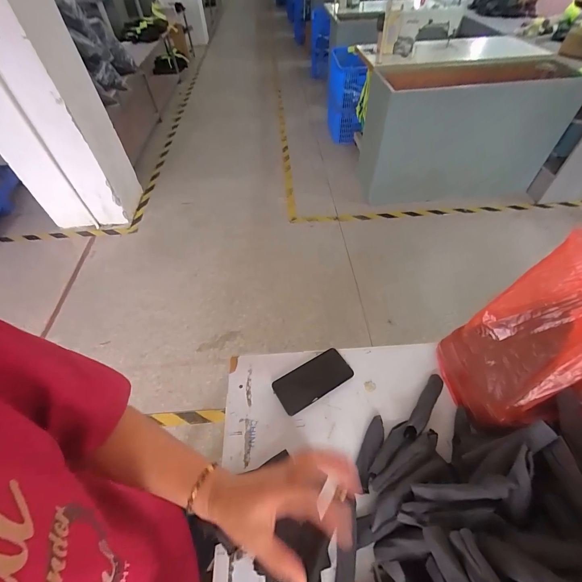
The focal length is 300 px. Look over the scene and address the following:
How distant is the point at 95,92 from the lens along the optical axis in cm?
193.7

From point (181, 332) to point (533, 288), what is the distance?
1507 mm

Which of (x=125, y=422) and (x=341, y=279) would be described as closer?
(x=125, y=422)

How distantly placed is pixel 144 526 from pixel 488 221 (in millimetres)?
2411

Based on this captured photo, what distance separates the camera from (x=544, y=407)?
1.621ft

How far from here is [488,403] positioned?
50.7cm

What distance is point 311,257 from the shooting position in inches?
82.92

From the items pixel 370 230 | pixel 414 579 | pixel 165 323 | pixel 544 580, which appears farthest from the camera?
pixel 370 230

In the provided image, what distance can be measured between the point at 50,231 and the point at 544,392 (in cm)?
284.0

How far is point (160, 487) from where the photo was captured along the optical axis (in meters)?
0.333

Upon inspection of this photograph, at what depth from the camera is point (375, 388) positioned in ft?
2.075

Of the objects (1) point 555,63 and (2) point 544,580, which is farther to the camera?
(1) point 555,63

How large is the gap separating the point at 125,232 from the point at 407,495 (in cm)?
241.5

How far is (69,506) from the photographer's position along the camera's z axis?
0.230 m

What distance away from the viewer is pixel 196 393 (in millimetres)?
1478

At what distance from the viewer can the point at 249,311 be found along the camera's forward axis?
1664 millimetres

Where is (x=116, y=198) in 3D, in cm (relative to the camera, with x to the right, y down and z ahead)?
(-124.0, -65.5, 213.0)

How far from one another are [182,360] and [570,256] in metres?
1.562

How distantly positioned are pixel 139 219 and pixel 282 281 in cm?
127.1

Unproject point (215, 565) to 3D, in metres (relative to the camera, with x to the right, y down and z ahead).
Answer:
(-0.117, 0.427, 0.466)

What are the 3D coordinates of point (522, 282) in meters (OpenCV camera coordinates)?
(0.378, -0.014, 0.489)

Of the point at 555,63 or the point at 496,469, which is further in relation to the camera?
the point at 555,63

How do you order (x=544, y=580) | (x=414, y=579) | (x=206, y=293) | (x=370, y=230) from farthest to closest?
1. (x=370, y=230)
2. (x=206, y=293)
3. (x=414, y=579)
4. (x=544, y=580)
